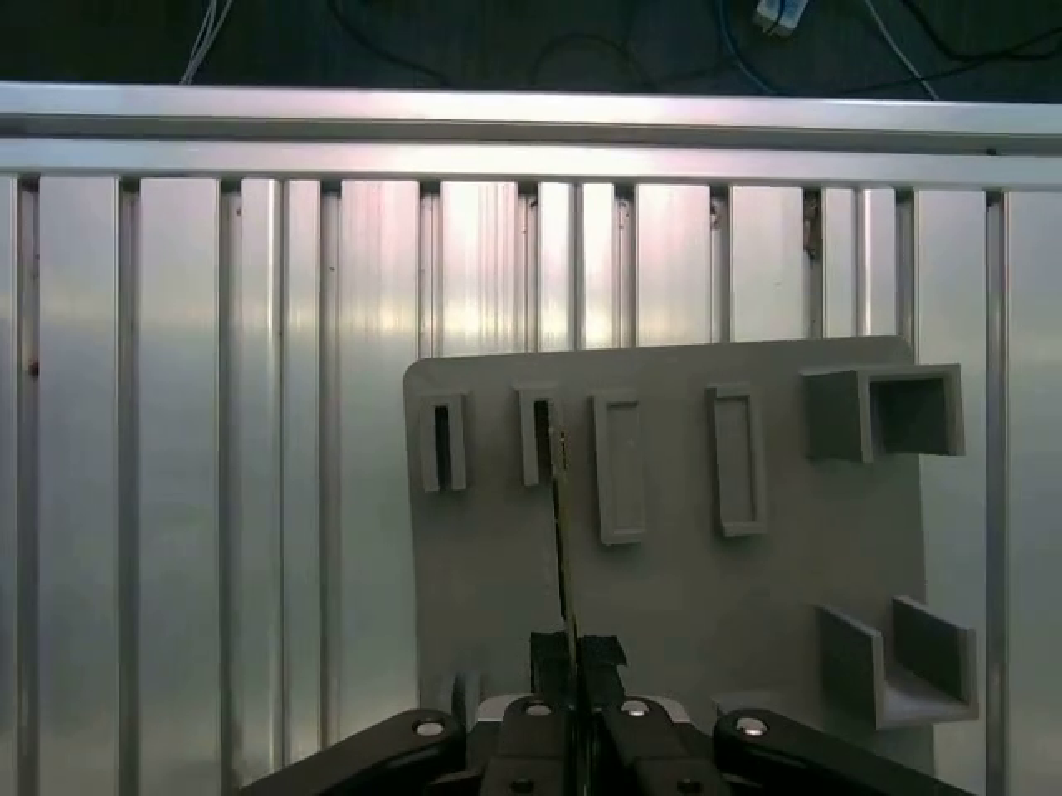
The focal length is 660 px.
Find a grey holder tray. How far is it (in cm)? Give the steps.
Position in the image: (742, 473)
Edge pixels: (417, 572), (922, 547)
Apparent span = sqrt((922 - 417)**2 + (572 - 547)**2) = 506 px
Real span ~ 20.5 cm
Distance = focal length * real span / apparent span = 660 * 20.5 / 506 = 26.7 cm
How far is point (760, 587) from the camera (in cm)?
26.3
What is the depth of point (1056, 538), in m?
0.276
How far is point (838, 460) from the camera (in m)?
0.265
